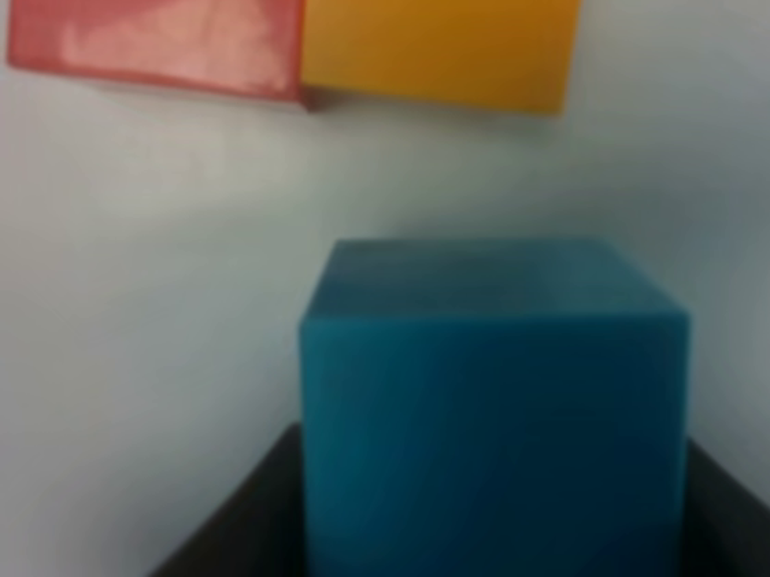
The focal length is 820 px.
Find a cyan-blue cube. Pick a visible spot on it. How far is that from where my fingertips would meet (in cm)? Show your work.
Where the fingertips would meet: at (467, 464), depth ~ 12.0 cm
Cyan-blue cube: at (493, 399), depth ~ 8.9 cm
Forward = object depth - fingertip depth = 8.9 - 12.0 = -3.1 cm
Right of the fingertips ~ 0.2 cm
Down from the fingertips ~ -1.5 cm
Total distance = sqrt(forward**2 + right**2 + down**2) = sqrt((-3.1)**2 + 0.2**2 + (-1.5)**2) = 3.4 cm
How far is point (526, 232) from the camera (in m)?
0.161
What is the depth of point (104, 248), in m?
0.154
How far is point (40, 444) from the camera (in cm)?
15.5
